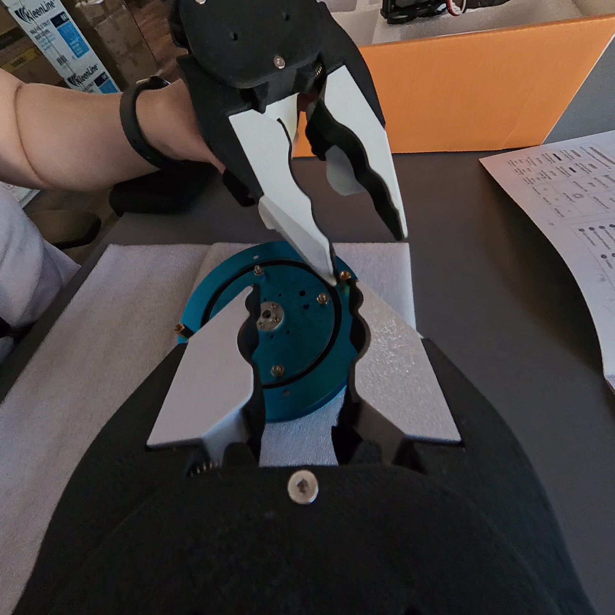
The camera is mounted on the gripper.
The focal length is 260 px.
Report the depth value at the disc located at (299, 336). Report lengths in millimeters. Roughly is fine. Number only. 151
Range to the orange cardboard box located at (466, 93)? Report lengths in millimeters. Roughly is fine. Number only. 209
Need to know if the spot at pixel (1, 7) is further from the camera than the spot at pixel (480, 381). yes
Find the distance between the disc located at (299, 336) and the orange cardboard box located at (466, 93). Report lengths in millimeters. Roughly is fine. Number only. 239
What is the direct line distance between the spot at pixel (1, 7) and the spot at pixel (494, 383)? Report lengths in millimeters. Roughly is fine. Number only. 2992
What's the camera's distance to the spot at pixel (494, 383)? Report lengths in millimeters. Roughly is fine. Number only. 149
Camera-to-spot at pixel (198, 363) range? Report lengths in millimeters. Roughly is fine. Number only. 84
